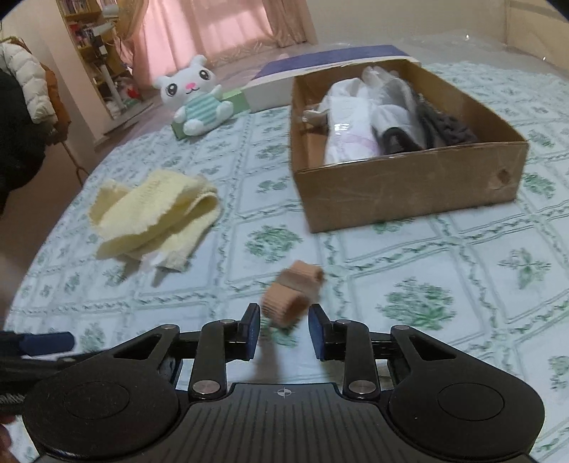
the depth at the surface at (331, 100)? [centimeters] 26.8cm
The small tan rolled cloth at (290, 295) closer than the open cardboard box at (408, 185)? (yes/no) yes
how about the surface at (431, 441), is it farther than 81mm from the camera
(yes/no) no
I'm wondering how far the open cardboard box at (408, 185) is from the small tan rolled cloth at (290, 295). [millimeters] 125mm
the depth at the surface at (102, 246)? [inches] 9.0in
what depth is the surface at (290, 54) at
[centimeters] 91.7cm
